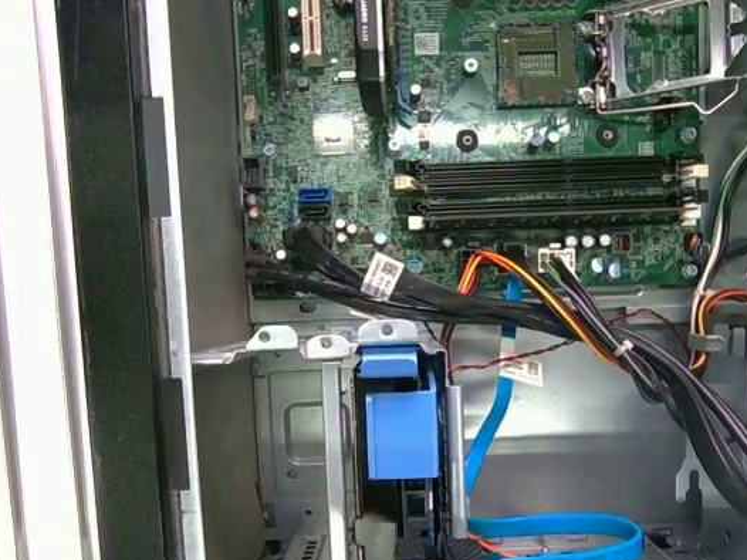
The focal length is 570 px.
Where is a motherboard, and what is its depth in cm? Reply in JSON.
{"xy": [422, 131], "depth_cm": 30.0}
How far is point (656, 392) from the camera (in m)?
0.248
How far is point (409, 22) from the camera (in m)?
0.296
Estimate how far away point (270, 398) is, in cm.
32.2
